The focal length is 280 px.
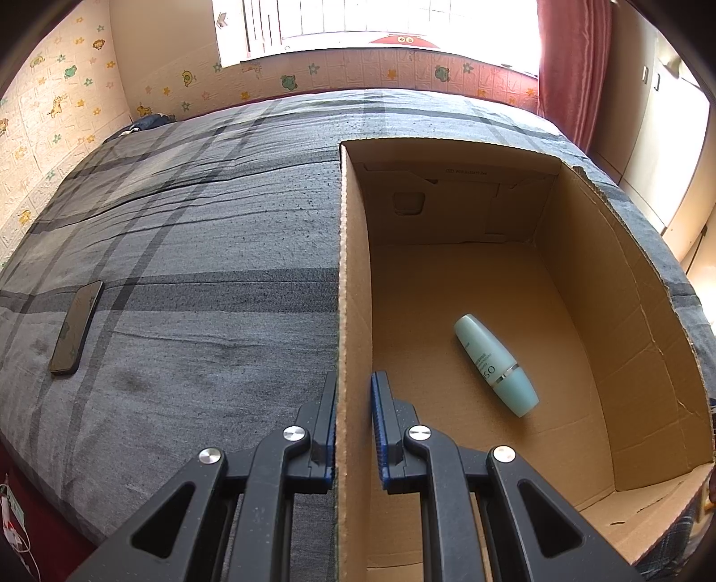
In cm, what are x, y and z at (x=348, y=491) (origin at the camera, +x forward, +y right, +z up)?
(6.7, -0.1, -5.2)

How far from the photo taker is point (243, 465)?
66 millimetres

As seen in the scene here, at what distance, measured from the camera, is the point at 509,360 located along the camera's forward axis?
6.58 inches

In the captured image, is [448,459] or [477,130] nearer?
[448,459]

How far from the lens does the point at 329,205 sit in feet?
1.071

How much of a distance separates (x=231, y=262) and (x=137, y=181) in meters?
0.543

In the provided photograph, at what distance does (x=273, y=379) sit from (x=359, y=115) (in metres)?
0.638

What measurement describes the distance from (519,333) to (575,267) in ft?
0.300

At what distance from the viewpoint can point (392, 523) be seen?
5.24 inches

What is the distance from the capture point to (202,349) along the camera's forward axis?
21.1 centimetres

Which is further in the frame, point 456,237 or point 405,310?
point 456,237

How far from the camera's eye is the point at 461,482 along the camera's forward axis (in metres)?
0.057

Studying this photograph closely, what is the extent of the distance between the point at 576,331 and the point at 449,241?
162mm

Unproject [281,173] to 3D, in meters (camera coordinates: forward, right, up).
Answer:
(0.395, -0.116, 0.220)

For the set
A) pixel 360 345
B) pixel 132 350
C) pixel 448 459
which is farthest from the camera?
pixel 132 350

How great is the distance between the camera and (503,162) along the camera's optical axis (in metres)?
0.195

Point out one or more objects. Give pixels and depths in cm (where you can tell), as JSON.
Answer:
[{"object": "pale teal bottle", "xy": [494, 364], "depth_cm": 17.0}, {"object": "red curtain", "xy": [572, 67]}, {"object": "open cardboard box", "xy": [353, 278]}, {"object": "grey plaid cover", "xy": [201, 233], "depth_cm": 31.7}, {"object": "dark phone", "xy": [75, 326]}, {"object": "window", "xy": [367, 22]}]

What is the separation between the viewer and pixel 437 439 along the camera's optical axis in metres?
0.075
